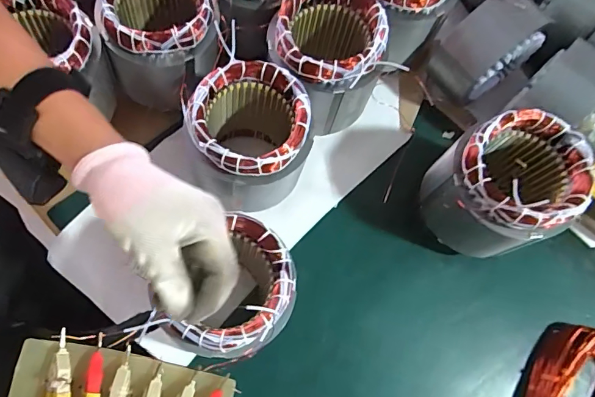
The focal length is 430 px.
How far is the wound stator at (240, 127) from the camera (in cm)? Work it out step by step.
Edge pixels: (248, 61), (248, 212)
Real size ~ 19.4 cm
Size in the image = 212 - 61 = 151 px
Distance = focal length * real size / size in the image = 430 * 19.4 / 151 = 55.2 cm
